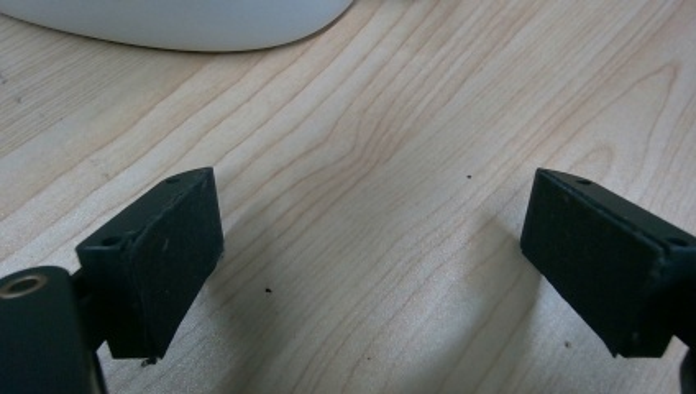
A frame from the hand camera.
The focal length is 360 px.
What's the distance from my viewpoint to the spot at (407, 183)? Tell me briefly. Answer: Somewhere near 4.3in.
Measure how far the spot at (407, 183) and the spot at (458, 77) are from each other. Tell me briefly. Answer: My estimate is 1.8in.
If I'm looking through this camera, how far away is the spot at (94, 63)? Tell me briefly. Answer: That's 5.0in.
